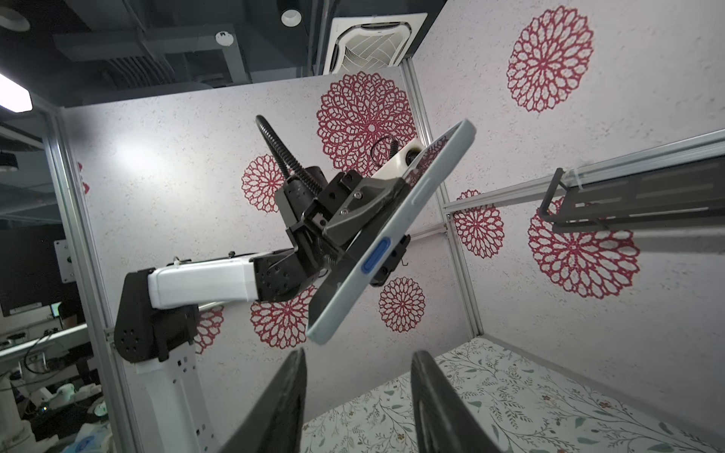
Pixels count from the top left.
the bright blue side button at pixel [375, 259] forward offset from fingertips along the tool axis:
4.7 cm
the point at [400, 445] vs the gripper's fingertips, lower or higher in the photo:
lower
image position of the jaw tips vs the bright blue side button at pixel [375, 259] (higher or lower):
lower
